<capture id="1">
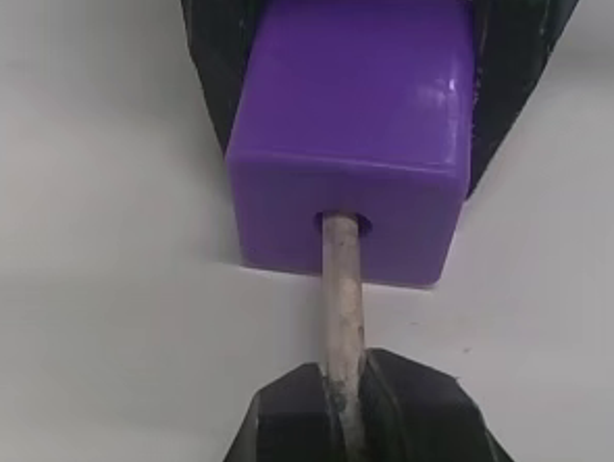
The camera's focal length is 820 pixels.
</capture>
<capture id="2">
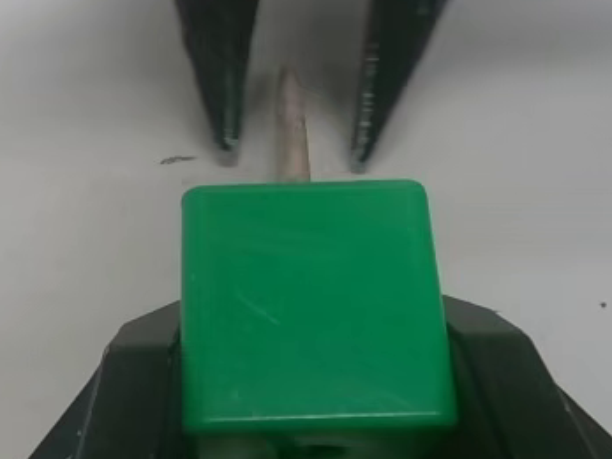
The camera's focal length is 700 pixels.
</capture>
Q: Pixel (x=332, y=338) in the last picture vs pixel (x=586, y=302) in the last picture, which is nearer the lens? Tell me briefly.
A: pixel (x=332, y=338) in the last picture
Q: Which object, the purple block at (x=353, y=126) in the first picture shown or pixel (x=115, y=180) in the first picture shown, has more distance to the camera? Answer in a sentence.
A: Pixel (x=115, y=180) in the first picture shown lies farther out.
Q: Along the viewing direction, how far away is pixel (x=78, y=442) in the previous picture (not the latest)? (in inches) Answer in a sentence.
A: I'd say 4.2 inches.
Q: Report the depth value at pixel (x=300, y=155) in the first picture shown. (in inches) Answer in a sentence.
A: The depth is 3.9 inches.
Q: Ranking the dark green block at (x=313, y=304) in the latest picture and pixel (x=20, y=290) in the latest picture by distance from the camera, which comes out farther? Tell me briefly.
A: Farther: pixel (x=20, y=290) in the latest picture
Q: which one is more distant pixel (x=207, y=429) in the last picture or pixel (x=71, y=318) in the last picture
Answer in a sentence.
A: Pixel (x=71, y=318) in the last picture is further away.
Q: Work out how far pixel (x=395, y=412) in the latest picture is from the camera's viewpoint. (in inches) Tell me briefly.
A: Somewhere near 2.8 inches.
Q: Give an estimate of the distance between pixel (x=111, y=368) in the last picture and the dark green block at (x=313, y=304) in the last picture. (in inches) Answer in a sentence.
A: They're about 0.9 inches apart.
